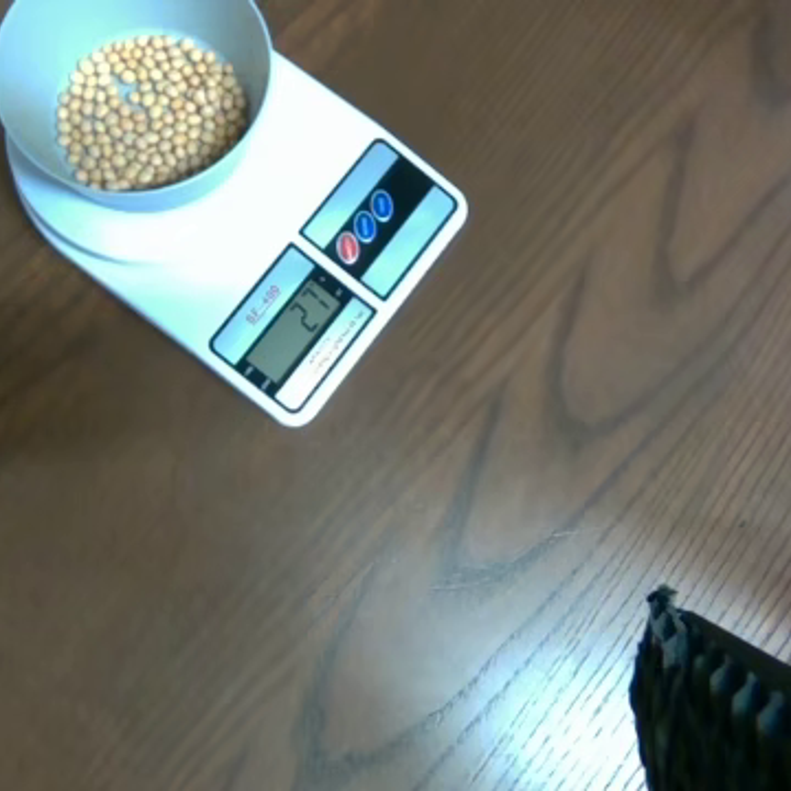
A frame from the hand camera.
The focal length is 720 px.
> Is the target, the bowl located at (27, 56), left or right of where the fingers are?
Should be left.
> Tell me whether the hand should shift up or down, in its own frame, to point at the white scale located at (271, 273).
The gripper should go down.
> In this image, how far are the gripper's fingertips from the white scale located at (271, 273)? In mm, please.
That's about 276 mm.
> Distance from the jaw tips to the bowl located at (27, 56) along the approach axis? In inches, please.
11.0 in or so.
